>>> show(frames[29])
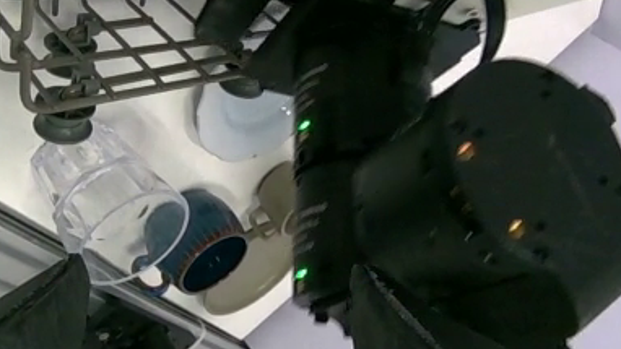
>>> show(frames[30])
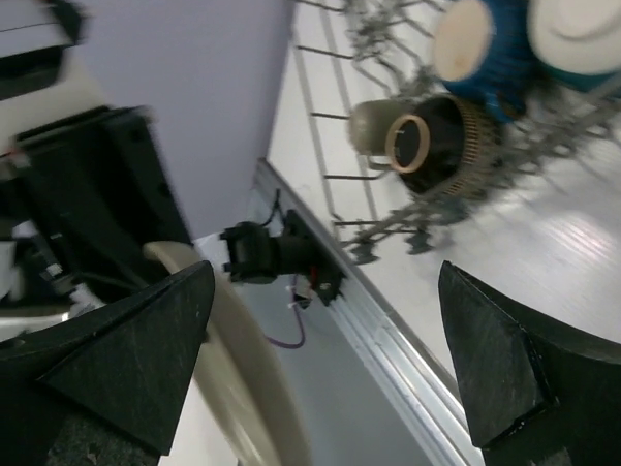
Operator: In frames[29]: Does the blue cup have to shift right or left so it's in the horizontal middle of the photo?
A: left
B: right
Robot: B
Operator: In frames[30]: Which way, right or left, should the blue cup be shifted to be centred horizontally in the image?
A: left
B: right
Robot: A
